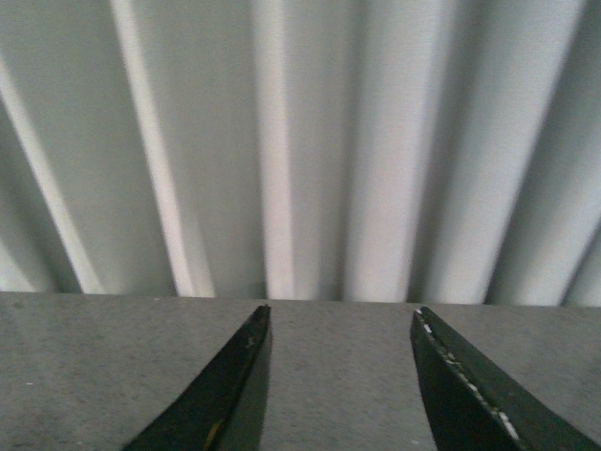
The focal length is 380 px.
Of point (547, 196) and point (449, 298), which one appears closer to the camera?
point (547, 196)

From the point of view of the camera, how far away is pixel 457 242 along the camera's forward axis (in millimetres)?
450

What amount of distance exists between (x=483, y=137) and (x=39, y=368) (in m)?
0.534

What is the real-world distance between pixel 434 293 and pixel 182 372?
0.329 meters

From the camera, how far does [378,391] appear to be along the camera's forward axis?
38.4 cm

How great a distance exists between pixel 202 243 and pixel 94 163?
151mm

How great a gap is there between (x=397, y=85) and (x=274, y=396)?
323 mm

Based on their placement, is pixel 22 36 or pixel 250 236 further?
pixel 250 236

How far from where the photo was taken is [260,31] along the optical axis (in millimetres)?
326

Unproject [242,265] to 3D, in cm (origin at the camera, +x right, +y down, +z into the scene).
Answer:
(-8.0, 5.5, 52.6)

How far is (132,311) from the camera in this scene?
1.602ft

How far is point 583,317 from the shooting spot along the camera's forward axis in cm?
47.3

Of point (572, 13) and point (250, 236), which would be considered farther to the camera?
point (250, 236)

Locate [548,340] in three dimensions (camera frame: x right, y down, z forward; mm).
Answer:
(294, 136, 443)

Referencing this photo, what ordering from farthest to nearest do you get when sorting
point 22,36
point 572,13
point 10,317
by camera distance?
point 10,317 → point 22,36 → point 572,13

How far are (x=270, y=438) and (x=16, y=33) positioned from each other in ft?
1.399

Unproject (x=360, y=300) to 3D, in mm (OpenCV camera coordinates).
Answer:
(81, 101, 510)

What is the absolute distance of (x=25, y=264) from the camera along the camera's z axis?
498 mm

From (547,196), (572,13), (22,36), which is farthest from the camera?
(547,196)

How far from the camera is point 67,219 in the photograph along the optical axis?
443 mm

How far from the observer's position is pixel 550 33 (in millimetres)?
311

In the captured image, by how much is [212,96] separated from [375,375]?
343mm

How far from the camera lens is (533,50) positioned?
1.059ft
